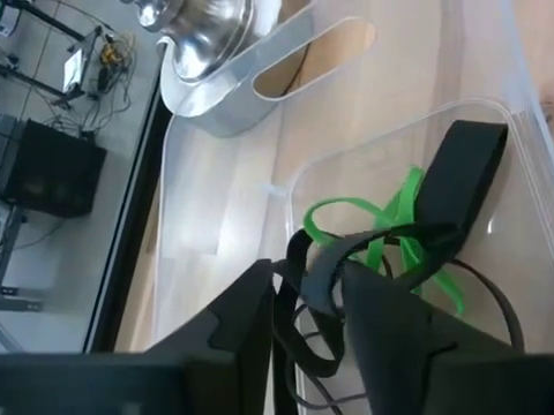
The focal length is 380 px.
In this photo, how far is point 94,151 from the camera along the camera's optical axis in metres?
2.391

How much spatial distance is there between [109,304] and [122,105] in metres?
2.449

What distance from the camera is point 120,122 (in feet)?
7.930

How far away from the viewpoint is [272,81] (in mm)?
240

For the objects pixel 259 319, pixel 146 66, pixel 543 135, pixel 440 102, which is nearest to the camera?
pixel 259 319

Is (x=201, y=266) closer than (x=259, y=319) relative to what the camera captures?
No

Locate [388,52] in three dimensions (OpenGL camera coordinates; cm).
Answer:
(6.1, 8.5, -20.6)

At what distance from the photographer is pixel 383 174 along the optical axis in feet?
0.616

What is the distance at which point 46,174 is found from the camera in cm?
221.4

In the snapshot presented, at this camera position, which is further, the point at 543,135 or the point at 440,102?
the point at 440,102

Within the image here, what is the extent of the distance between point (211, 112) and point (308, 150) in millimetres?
74

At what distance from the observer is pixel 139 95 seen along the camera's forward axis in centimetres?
234.1

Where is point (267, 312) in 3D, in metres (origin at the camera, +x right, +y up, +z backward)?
(-0.002, -0.024, -0.085)

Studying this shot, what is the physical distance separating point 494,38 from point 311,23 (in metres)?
0.118

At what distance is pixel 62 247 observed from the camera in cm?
249.0

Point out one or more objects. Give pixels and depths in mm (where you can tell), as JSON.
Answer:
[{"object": "black band", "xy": [313, 277]}, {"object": "bin", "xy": [548, 220], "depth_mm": 138}]

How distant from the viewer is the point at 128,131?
90.99 inches

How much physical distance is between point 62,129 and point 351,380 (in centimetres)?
323.1
